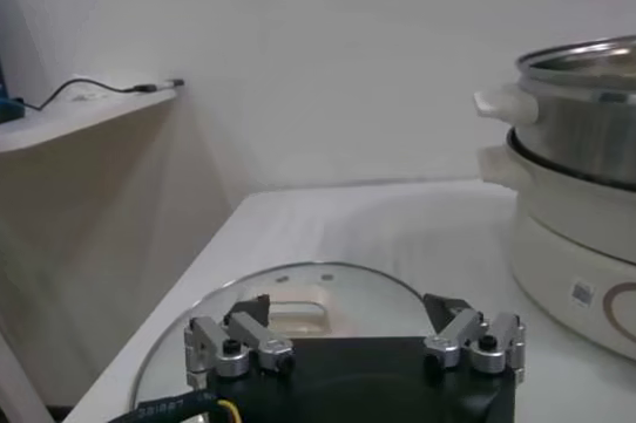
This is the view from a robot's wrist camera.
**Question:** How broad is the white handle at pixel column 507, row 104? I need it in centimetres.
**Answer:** approximately 4.7 centimetres

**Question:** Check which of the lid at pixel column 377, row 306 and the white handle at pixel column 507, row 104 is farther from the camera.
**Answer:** the lid

